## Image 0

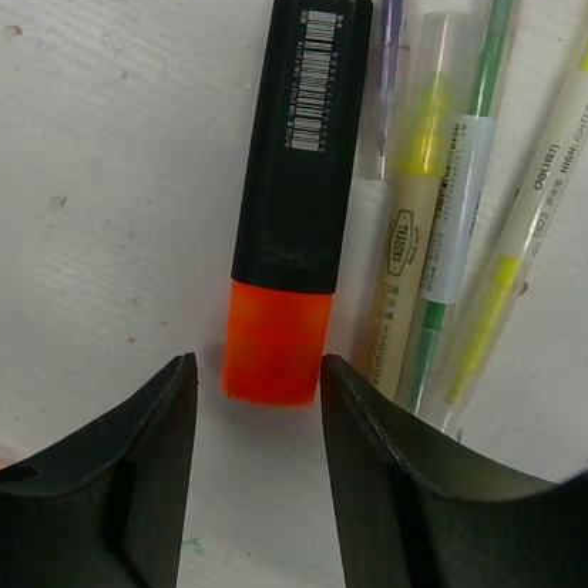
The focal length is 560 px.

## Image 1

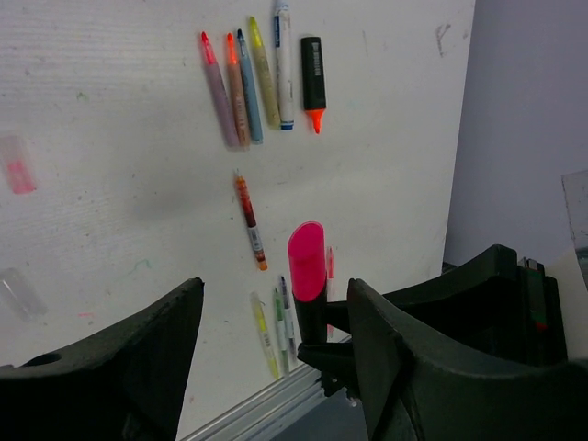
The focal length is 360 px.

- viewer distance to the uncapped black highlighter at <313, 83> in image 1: 0.381 metres
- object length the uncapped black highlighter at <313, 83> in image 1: 0.100 metres
